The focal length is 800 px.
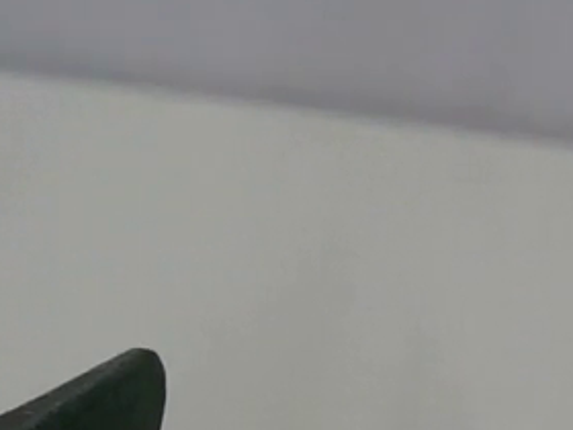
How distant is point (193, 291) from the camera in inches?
18.14

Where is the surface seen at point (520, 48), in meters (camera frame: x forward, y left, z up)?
(0.489, -0.146, 0.104)

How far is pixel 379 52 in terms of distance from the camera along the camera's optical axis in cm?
52.4

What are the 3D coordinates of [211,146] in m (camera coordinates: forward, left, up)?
(0.531, 0.046, 0.043)

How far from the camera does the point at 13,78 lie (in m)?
0.588

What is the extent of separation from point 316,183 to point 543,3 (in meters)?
0.174

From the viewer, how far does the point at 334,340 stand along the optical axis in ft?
1.412

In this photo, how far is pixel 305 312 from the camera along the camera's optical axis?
17.48 inches

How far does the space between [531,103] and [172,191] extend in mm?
237

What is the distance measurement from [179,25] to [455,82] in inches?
7.38

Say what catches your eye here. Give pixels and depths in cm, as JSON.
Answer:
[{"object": "table", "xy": [377, 230], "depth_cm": 47.5}]

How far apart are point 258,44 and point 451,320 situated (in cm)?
23.4

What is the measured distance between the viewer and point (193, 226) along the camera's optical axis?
0.490 metres

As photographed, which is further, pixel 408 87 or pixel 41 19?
pixel 41 19

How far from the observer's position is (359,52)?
20.84 inches

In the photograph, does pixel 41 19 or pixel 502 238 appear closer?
pixel 502 238

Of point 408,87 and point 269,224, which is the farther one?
point 408,87

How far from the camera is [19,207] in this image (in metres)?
0.512
